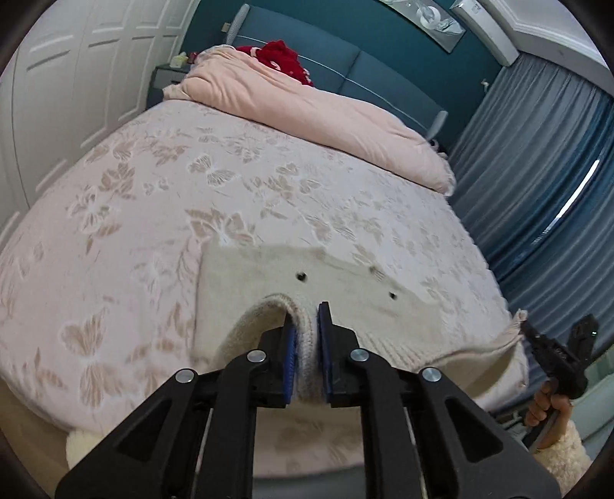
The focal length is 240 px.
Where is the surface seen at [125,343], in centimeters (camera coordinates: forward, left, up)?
(21.2, 22.5, -11.6)

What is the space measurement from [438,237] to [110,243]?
1120 millimetres

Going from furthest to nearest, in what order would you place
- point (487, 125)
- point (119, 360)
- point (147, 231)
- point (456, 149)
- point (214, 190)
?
point (456, 149)
point (487, 125)
point (214, 190)
point (147, 231)
point (119, 360)

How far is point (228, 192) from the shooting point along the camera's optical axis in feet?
1.63

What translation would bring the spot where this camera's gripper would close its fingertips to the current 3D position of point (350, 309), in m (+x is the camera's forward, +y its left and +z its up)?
(0.291, -0.082, -0.075)

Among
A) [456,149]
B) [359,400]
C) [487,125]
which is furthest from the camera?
[456,149]

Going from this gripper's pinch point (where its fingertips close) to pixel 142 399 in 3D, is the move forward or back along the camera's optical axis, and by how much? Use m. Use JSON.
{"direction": "forward", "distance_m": 0.052}

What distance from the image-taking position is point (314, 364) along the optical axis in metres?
0.09

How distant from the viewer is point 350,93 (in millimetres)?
1515

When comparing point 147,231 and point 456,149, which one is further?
point 456,149

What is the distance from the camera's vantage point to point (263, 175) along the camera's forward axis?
603 millimetres

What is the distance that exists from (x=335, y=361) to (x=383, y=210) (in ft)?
2.64

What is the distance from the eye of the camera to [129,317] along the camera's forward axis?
23.6 centimetres

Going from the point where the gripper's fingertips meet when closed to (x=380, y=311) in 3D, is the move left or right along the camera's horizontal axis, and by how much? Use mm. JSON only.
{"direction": "right", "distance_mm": 149}

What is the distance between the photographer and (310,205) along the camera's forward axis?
608mm

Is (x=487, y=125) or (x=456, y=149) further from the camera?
(x=456, y=149)

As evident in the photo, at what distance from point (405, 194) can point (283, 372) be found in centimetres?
119.2

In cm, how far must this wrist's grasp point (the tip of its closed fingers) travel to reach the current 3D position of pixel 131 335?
25.0

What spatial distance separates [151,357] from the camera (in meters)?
0.22

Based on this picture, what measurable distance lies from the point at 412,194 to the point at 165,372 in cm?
128.2

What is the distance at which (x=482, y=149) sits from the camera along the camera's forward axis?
1611mm

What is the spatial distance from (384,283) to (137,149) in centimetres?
68.7

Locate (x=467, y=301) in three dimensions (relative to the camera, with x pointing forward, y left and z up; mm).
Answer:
(699, -587, -188)

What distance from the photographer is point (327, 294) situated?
42.5 centimetres

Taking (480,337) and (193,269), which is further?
(480,337)

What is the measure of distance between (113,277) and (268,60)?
1.30 meters

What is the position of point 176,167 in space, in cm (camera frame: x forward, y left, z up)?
(46.4, 30.1, 19.1)
